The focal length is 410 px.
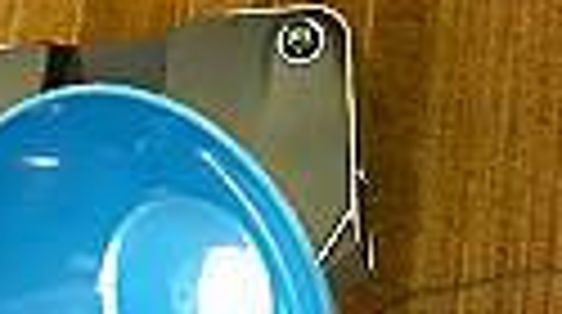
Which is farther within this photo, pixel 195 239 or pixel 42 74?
pixel 42 74

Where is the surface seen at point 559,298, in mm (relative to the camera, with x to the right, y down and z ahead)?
(417, 214, 632)

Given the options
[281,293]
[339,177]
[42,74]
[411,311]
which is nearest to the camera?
[281,293]

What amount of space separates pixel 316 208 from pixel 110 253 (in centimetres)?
25.7

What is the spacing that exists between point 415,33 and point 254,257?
2.148ft

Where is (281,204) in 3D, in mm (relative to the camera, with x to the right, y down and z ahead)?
(0, 17, 148)

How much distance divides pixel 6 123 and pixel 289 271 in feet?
0.417

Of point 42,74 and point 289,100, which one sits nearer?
point 289,100

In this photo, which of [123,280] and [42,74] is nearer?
[123,280]

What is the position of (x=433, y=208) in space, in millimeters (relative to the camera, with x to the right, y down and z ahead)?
(248, 85, 678)

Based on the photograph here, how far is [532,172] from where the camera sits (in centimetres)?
66.2

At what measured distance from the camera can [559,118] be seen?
66.6 cm

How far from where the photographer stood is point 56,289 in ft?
0.648

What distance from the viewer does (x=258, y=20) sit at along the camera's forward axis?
481 millimetres

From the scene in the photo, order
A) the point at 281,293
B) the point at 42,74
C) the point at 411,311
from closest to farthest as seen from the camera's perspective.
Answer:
the point at 281,293 → the point at 42,74 → the point at 411,311

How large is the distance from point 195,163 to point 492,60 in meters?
0.666

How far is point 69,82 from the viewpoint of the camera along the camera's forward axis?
58.3 centimetres

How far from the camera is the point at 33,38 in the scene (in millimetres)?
896

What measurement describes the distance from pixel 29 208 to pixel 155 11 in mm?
751

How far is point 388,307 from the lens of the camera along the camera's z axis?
0.663m

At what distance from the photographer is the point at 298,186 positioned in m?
0.432

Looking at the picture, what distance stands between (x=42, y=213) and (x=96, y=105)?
2.60 inches

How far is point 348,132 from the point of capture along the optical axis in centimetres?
43.3
